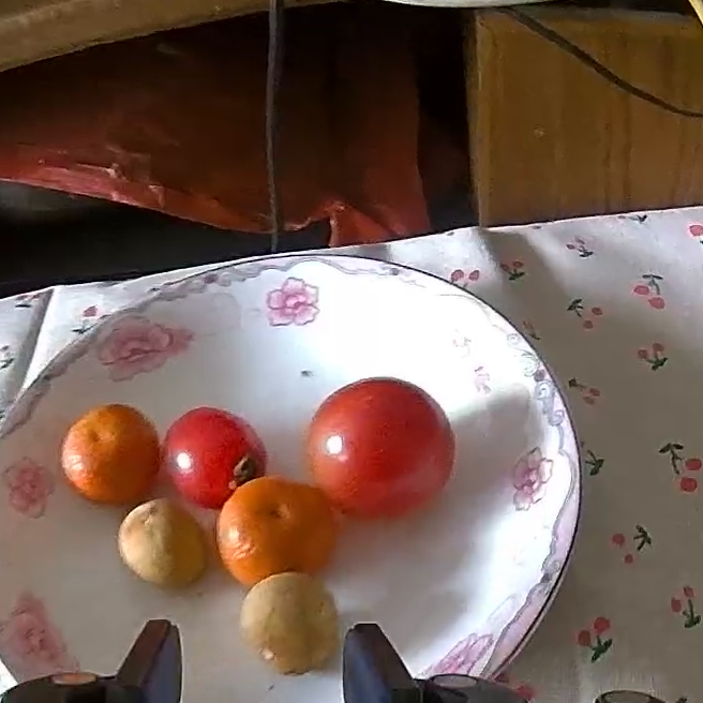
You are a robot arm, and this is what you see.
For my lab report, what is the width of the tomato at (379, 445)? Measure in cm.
4.1 cm
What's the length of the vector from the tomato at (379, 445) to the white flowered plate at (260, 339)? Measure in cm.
8.6 cm
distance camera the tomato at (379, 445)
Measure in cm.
21.0 cm
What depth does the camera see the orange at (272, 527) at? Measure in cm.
21.5 cm
